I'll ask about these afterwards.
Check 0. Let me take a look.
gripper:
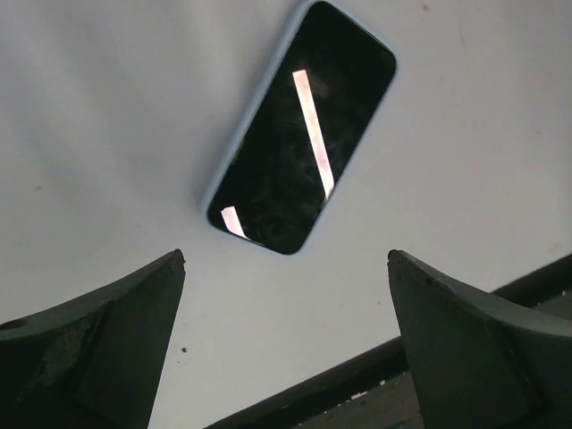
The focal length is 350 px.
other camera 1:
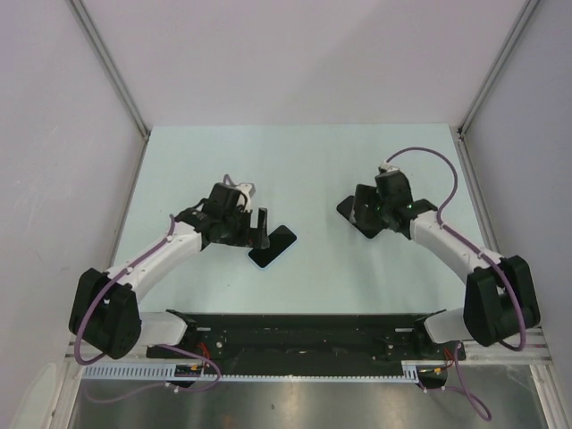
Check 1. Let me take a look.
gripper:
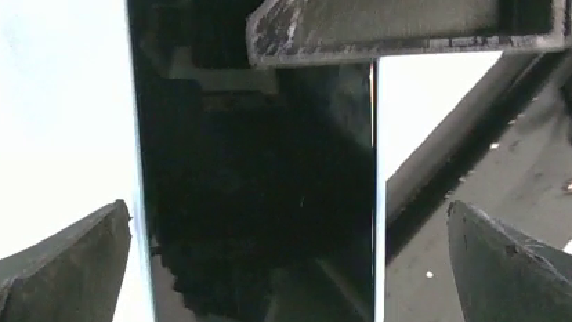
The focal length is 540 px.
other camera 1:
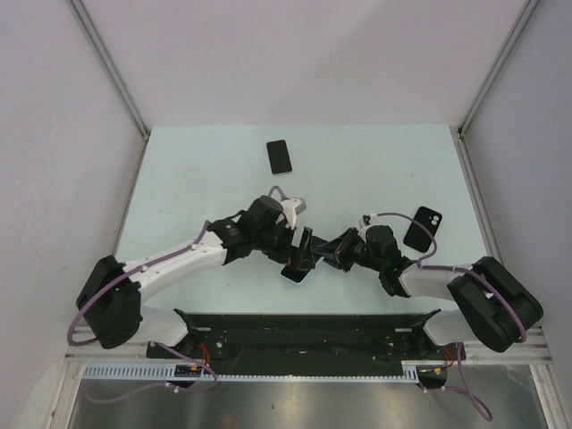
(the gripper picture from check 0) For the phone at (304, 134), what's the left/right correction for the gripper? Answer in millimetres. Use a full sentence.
To line the gripper up with the phone at (304, 134), it needs to move 11 mm to the right.

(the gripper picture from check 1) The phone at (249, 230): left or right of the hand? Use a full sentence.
With respect to the fingers, the phone at (249, 230) is located on the left.

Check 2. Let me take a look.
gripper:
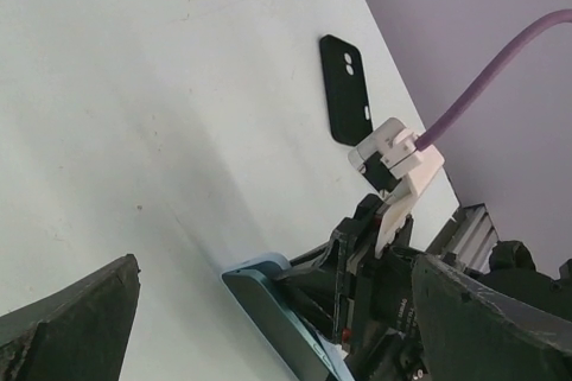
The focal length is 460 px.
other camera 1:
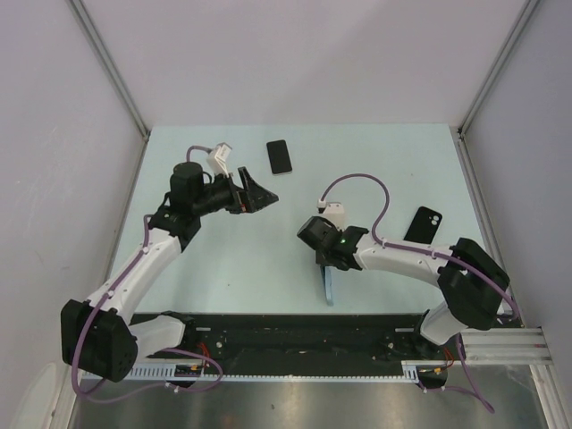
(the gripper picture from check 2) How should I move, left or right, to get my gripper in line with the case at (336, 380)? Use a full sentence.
To bring the tool in line with the case at (336, 380), nudge it right.

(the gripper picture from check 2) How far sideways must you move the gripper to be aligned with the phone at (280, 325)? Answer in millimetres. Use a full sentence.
The lateral offset of the phone at (280, 325) from the gripper fingertips is 3 mm to the right.

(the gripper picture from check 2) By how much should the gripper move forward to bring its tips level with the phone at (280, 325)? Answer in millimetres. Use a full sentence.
Projected onto the approach axis, the distance from the fingertips to the phone at (280, 325) comes to 98 mm.

